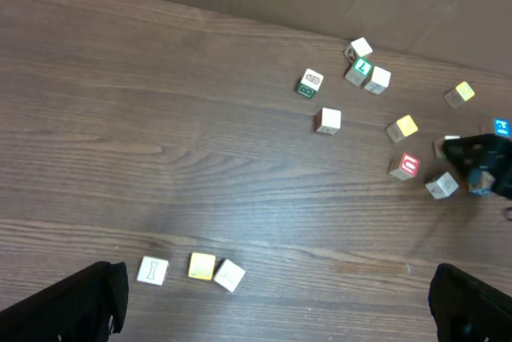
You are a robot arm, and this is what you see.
<question>Compute the distance from the fingertips to the yellow-faced cube near (x=202, y=260).
Options: 314 mm | 131 mm | 203 mm | 486 mm</question>
<answer>314 mm</answer>
<question>Is the acorn-marked cube near (x=311, y=81) or the plain pale cube near (x=229, y=275) nearer my end effector?
Options: the plain pale cube | the acorn-marked cube</question>
<answer>the plain pale cube</answer>
